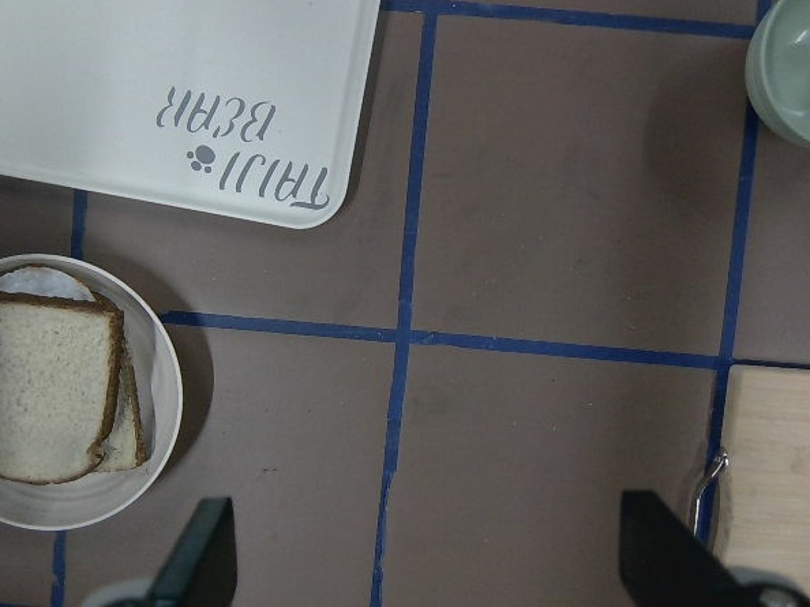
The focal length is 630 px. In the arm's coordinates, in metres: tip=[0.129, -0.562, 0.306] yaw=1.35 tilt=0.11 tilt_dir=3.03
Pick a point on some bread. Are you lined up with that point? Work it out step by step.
Bread: pixel (38, 358)
Going straight down, the gripper lands at: (400, 358)
Error right in the picture ≈ -0.247 m
Error up in the picture ≈ 0.010 m
Picture right, in the arm's axes = (cos(yaw), sin(yaw)) = (cos(1.35), sin(1.35)) = (0.219, 0.976)
Picture up, in the arm's axes = (-sin(yaw), cos(yaw)) = (-0.976, 0.219)
Move = error right × picture right + error up × picture up = -0.247 × (0.219, 0.976) + 0.010 × (-0.976, 0.219) = (-0.064, -0.239) m
Goal = tip + move = (0.129, -0.562) + (-0.064, -0.239) = (0.065, -0.801) m
Length of the move = √((-0.064)² + (-0.239)²) = 0.247 m
Lined up (within 0.02 m)? 0.247 ≥ 0.02, so no
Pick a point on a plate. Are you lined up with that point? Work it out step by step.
Plate: pixel (78, 504)
Going straight down, the gripper lands at: (400, 358)
Error right in the picture ≈ -0.240 m
Error up in the picture ≈ -0.103 m
Picture right, in the arm's axes = (cos(yaw), sin(yaw)) = (cos(1.35), sin(1.35)) = (0.219, 0.976)
Picture up, in the arm's axes = (-sin(yaw), cos(yaw)) = (-0.976, 0.219)
Move = error right × picture right + error up × picture up = -0.240 × (0.219, 0.976) + (-0.103) × (-0.976, 0.219) = (0.048, -0.257) m
Goal = tip + move = (0.129, -0.562) + (0.048, -0.257) = (0.177, -0.819) m
Length of the move = √(0.048² + (-0.257)²) = 0.261 m
Lined up (within 0.02 m)? 0.261 ≥ 0.02, so no
